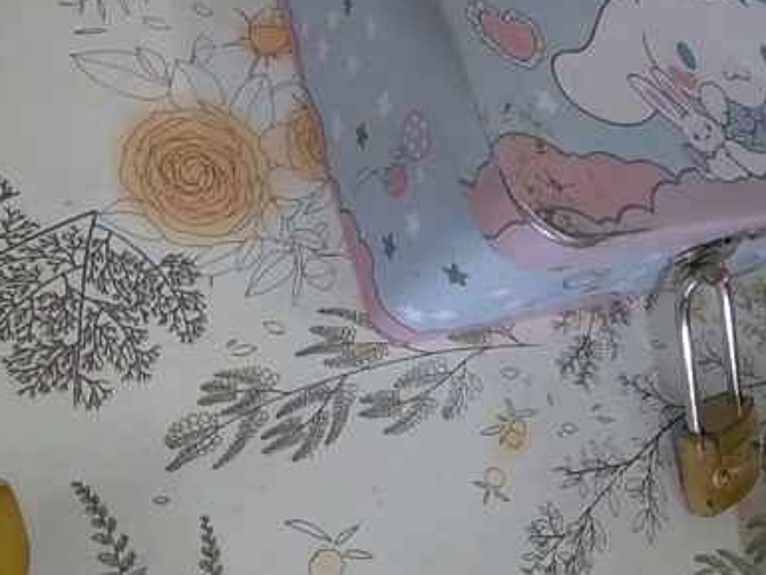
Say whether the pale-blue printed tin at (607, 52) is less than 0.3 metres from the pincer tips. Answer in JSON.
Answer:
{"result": true}
